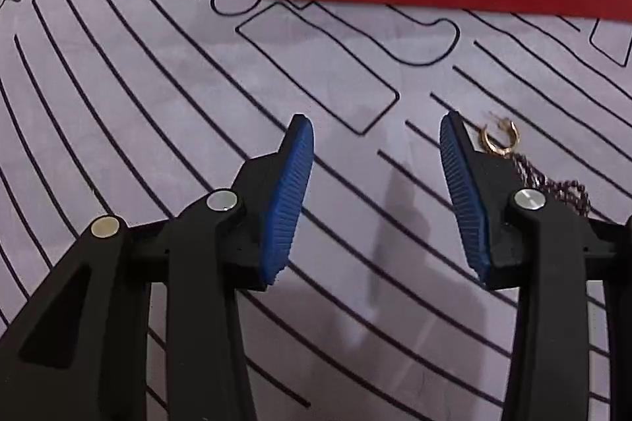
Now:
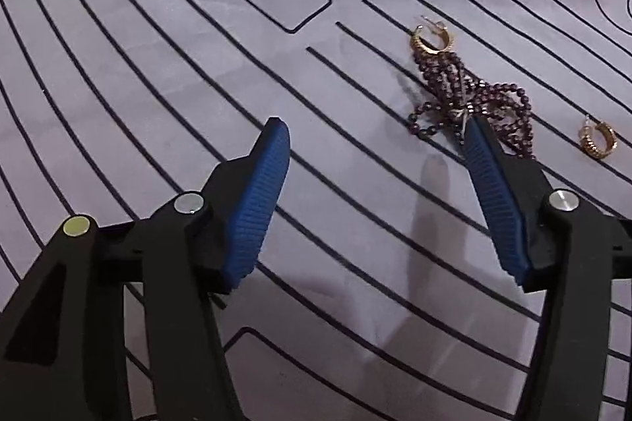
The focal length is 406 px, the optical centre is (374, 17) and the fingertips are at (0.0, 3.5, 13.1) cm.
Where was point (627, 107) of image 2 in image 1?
out of view
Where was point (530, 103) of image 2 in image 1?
[590, 198]
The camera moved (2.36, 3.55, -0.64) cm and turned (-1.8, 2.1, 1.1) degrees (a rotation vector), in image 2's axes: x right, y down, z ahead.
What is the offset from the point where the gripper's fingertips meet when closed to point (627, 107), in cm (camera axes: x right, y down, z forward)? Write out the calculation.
Same point in image 1: out of view, so can't triangulate
Depth by eye: about 16.7 cm
Right of the camera: about 12.3 cm
Down from the camera: about 4.4 cm
Offset = (right, down, depth) - fingertips = (12.3, 4.4, 16.7) - (0.0, 3.5, 13.1) = (12.3, 0.9, 3.6) cm
Is that point where the fingertips would close? no
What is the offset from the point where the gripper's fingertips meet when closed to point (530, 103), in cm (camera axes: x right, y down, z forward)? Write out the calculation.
Same point in image 1: (590, 198)
Lens distortion: too large to triangulate
Depth by eye: about 16.1 cm
Right of the camera: about 6.6 cm
Down from the camera: about 3.6 cm
Offset = (right, down, depth) - fingertips = (6.6, 3.6, 16.1) - (0.0, 3.5, 13.1) = (6.6, 0.1, 3.0) cm
Is that point where the fingertips would close? no
